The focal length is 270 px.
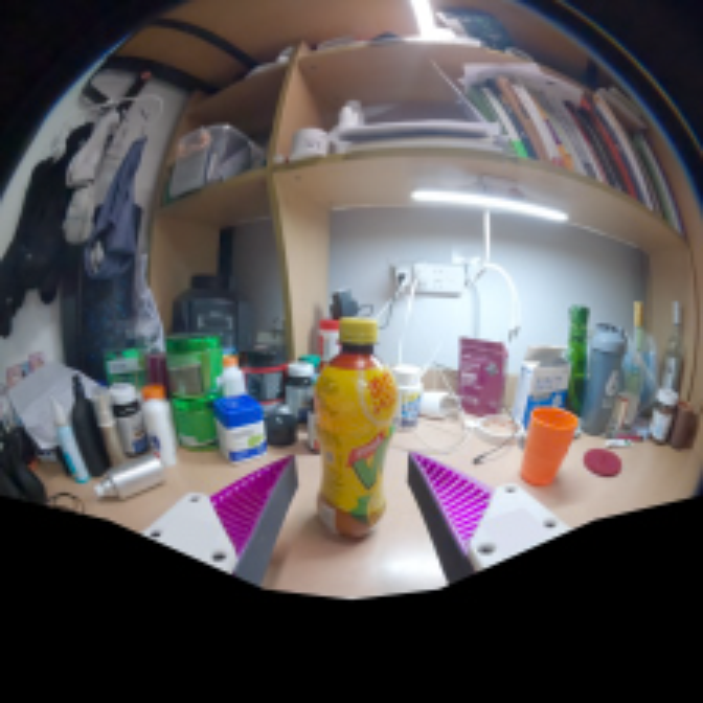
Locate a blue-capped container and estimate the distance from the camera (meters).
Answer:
(243,425), 0.336 meters

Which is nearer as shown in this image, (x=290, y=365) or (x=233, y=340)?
(x=290, y=365)

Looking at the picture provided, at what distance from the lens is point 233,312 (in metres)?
0.588

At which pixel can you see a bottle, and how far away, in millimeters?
(356,431), 190 millimeters

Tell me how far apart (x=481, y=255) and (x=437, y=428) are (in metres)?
0.478

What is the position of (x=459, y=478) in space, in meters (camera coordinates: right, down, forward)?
(0.048, 0.058, 0.108)

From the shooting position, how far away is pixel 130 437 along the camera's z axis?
288 millimetres

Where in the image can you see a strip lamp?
[488, 205]

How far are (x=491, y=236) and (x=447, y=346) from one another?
0.336m

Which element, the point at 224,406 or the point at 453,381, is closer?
the point at 224,406

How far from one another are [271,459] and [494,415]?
44.5 cm

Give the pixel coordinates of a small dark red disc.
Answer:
(601, 462)

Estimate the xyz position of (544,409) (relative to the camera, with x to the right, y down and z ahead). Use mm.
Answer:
(274, 85, 315)

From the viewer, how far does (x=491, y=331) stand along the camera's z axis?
68.2 cm

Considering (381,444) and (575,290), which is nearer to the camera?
(381,444)

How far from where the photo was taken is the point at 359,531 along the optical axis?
0.215 meters

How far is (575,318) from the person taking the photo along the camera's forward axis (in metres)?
0.436

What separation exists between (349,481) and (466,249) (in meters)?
0.669

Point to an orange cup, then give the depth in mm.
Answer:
(550, 444), 261 mm

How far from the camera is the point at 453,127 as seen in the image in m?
0.218

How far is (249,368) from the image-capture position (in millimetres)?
466

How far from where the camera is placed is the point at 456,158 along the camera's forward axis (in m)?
0.312

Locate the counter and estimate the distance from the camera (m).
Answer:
(362, 566), 0.186 m
